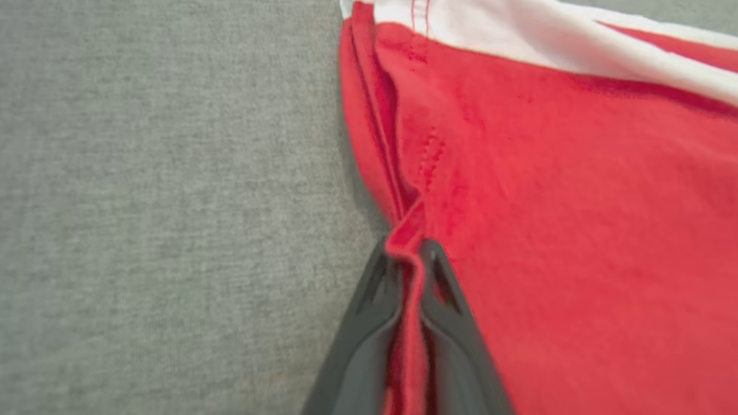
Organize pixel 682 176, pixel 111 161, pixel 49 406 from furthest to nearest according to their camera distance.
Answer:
pixel 682 176
pixel 111 161
pixel 49 406

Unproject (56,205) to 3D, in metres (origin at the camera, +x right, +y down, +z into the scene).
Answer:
(-0.063, 0.000, 0.087)

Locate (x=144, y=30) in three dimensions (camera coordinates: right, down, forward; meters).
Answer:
(-0.056, -0.044, 0.109)

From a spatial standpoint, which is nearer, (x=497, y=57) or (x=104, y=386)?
(x=104, y=386)

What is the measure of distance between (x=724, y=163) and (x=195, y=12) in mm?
160

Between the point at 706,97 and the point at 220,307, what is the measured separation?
0.168 m

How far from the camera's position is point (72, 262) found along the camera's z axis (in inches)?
3.26

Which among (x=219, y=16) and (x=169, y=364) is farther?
(x=219, y=16)

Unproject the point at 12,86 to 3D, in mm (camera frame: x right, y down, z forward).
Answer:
(-80, -27, 96)

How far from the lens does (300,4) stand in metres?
0.123

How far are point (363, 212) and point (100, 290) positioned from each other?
0.181 ft

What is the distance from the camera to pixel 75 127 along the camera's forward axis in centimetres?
9.5

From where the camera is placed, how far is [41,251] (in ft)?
0.271

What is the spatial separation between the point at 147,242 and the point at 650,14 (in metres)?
0.189

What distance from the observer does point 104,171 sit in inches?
3.61

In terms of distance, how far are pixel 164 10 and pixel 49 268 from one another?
0.071 meters

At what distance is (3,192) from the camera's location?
86 mm

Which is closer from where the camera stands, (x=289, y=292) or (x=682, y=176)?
(x=289, y=292)

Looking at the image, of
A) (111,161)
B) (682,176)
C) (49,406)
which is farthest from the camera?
(682,176)

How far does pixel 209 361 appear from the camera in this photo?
79mm

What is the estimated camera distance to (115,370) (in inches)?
3.00

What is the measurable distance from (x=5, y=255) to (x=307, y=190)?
0.195 feet

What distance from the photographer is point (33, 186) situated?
0.088 meters
